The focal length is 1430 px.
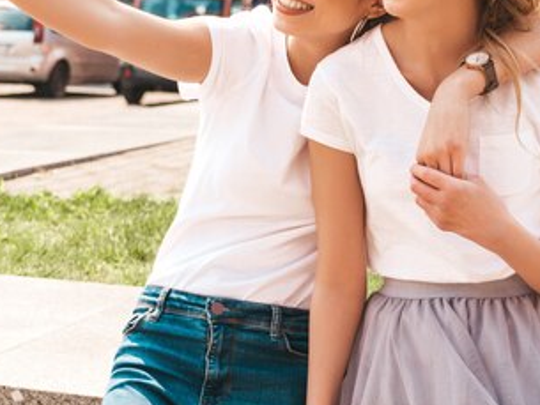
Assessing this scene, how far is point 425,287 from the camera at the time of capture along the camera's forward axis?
2.77 m

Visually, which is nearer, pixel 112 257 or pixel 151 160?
pixel 112 257

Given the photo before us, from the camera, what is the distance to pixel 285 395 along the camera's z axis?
2905mm

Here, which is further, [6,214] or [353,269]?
[6,214]

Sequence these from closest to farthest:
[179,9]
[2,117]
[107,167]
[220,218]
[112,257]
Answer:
[220,218] < [112,257] < [107,167] < [2,117] < [179,9]

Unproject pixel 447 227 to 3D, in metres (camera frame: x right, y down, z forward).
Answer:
(0.32, 0.04, 2.58)

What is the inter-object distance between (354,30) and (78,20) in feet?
1.88

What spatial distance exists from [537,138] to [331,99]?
0.40 metres

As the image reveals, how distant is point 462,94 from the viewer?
8.60 ft

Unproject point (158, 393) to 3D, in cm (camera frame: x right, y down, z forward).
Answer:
(-22, 38, 287)

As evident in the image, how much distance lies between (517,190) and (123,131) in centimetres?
1059

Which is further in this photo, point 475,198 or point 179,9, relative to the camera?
point 179,9

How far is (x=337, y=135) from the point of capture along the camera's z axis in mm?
2781

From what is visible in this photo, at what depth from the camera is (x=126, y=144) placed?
12.0 metres

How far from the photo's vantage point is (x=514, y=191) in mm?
2732

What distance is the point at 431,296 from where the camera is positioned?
9.05ft

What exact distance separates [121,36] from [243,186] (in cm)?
40

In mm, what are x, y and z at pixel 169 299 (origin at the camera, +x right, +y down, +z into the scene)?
(-210, 202, 2970)

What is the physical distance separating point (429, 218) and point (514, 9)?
45cm

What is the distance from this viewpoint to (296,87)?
9.94 ft

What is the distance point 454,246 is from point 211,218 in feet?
1.79

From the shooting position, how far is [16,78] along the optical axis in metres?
21.3

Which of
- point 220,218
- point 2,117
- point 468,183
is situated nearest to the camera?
point 468,183
